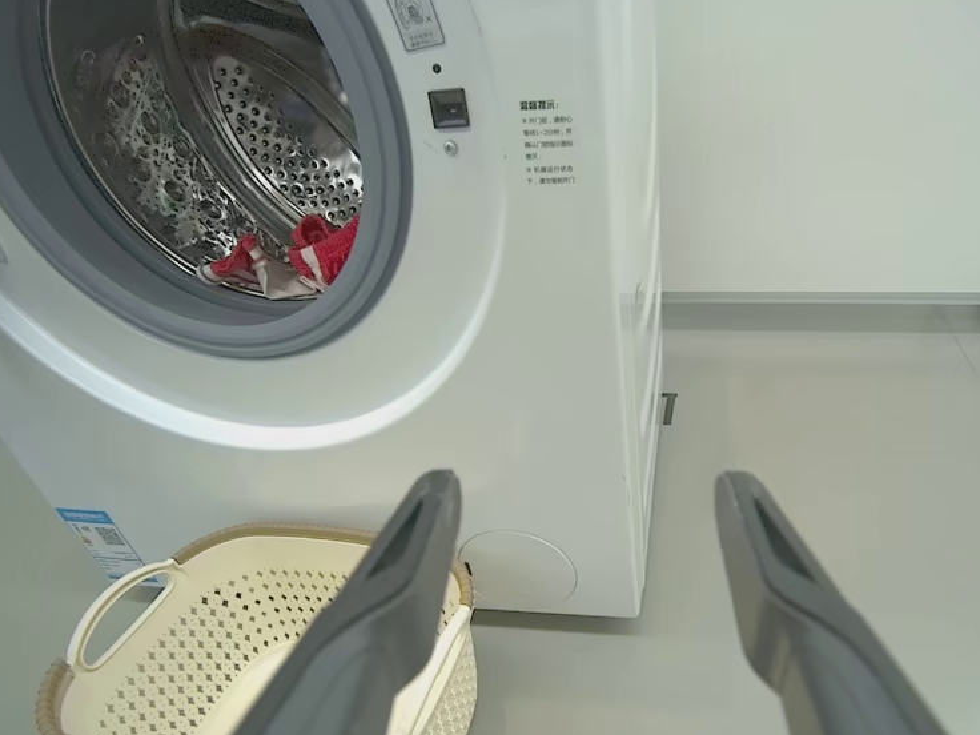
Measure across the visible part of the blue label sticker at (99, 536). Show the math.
Actual size ~ 8.2 cm
Edge pixels: (78, 508), (127, 572)
Size in pixels = sqrt((127 - 78)**2 + (572 - 508)**2) = 81 px
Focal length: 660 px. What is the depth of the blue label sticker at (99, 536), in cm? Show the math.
Depth = focal length * actual size / size in pixels = 660 * 8.2 / 81 = 66.8 cm
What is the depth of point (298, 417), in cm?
52.3
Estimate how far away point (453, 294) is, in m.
0.437
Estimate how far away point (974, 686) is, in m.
0.536
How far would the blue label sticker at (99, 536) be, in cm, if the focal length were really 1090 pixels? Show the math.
Depth = focal length * actual size / size in pixels = 1090 * 8.2 / 81 = 110.3 cm
